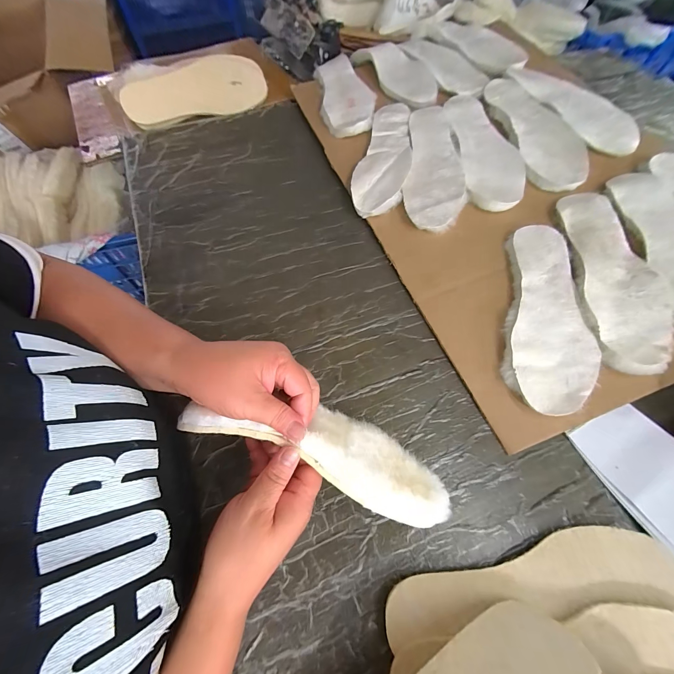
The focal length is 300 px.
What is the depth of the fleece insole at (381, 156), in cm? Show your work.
Edge pixels: (398, 102), (365, 218)
True span: about 21.0 cm
Span in pixels = sqrt((398 - 365)^2 + (218 - 102)^2) = 121 px
Distance from the camera = focal length * true span / span in pixels = 300 * 21.0 / 121 = 52.1 cm
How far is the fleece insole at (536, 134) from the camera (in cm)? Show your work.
Edge pixels: (506, 77), (573, 190)
True span: about 22.4 cm
Span in pixels = sqrt((573 - 506)^2 + (190 - 77)^2) = 131 px
Distance from the camera = focal length * true span / span in pixels = 300 * 22.4 / 131 = 51.3 cm
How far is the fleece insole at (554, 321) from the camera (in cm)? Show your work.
Edge pixels: (557, 230), (548, 416)
True span: about 23.8 cm
Span in pixels = sqrt((557 - 548)^2 + (416 - 230)^2) = 186 px
Distance from the camera = focal length * true span / span in pixels = 300 * 23.8 / 186 = 38.4 cm
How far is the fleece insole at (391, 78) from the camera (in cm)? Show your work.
Edge pixels: (370, 47), (432, 105)
True span: about 17.3 cm
Span in pixels = sqrt((432 - 370)^2 + (105 - 47)^2) = 85 px
Distance from the camera = focal length * true span / span in pixels = 300 * 17.3 / 85 = 61.1 cm
